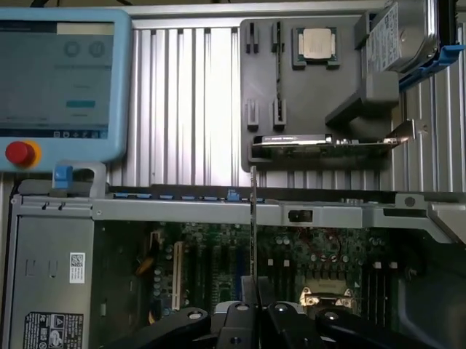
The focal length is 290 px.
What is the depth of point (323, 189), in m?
0.394
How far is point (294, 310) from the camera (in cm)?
10.6
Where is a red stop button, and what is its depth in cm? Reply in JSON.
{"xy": [20, 153], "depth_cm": 35.7}
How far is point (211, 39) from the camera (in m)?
0.419
